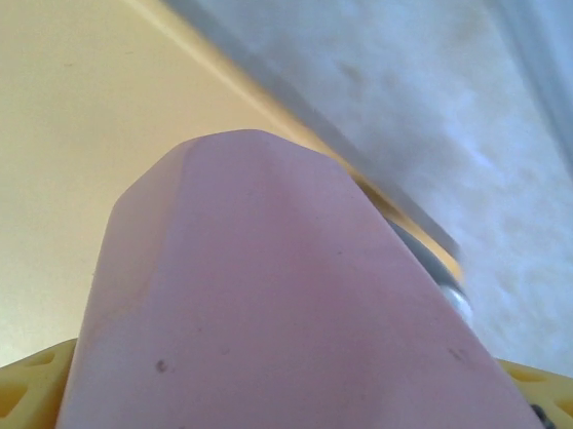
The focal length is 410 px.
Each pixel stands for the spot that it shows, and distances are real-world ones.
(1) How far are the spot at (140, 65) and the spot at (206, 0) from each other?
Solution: 4.9 cm
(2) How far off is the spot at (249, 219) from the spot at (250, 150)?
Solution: 2.9 cm
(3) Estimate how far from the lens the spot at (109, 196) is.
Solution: 22.0 cm
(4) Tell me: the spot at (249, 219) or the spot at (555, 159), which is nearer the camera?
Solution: The spot at (249, 219)
